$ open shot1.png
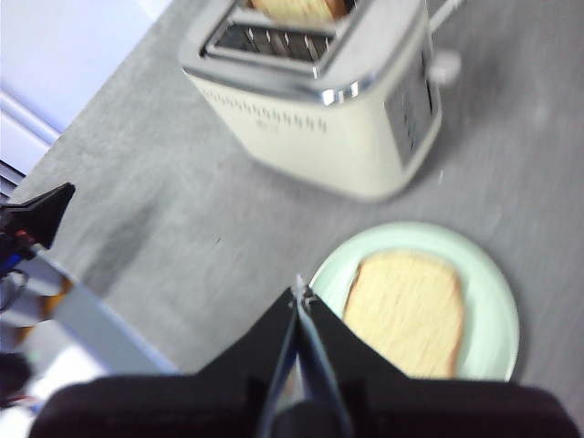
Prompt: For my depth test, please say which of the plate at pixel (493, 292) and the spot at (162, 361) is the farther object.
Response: The spot at (162, 361) sits farther back.

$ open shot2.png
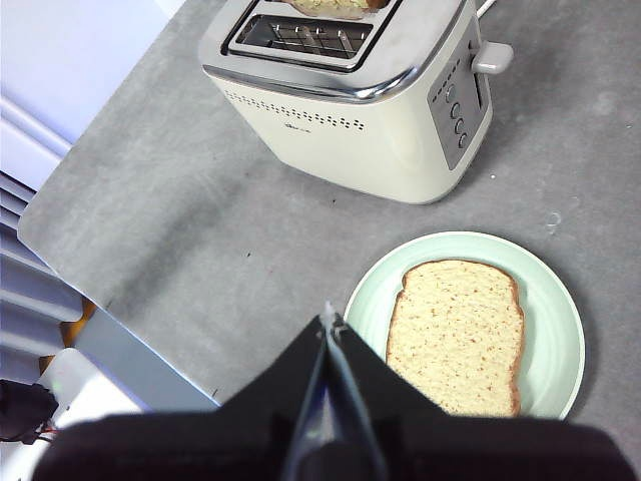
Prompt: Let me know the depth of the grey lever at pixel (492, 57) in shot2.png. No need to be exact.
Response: It's roughly 37 centimeters from the lens.

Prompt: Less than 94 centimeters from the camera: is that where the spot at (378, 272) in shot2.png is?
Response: yes

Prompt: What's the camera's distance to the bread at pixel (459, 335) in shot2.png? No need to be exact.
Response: About 39 centimeters.

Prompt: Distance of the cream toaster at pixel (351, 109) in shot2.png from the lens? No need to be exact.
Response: About 36 centimeters.

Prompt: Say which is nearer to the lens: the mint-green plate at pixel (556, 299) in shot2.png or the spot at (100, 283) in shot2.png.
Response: The mint-green plate at pixel (556, 299) in shot2.png is closer to the camera.

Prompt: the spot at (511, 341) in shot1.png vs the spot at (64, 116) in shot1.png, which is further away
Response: My answer is the spot at (64, 116) in shot1.png.

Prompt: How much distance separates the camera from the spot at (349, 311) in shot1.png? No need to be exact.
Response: The spot at (349, 311) in shot1.png sits about 42 centimeters away.

